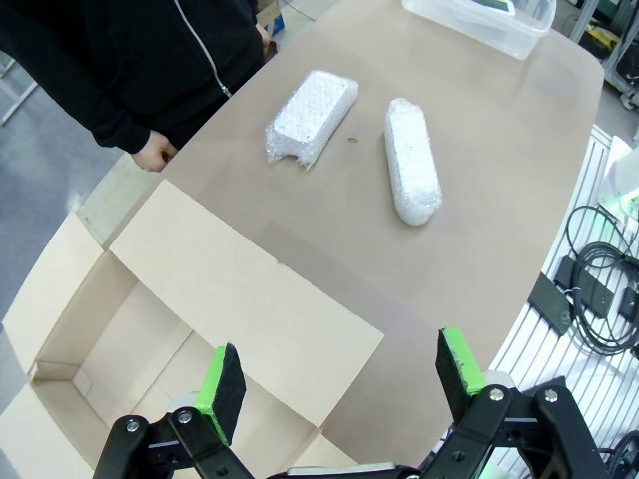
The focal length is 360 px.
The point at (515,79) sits fifty-eight centimetres from the camera.
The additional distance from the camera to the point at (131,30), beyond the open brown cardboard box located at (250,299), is six centimetres.
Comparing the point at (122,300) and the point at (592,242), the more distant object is the point at (592,242).
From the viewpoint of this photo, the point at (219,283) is thirty-nine centimetres away.
